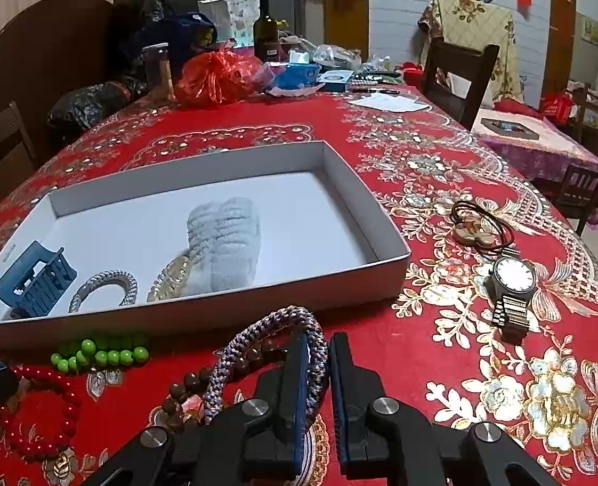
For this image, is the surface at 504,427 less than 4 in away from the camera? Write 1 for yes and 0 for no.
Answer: 0
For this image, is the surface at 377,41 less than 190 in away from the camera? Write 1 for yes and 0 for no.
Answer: 1
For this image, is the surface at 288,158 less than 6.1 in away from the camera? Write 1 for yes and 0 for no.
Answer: 0
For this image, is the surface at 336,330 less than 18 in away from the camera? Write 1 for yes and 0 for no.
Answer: 1
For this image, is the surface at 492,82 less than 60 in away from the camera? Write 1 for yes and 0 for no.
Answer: 0
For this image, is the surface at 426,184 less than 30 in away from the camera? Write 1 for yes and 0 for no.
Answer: 1
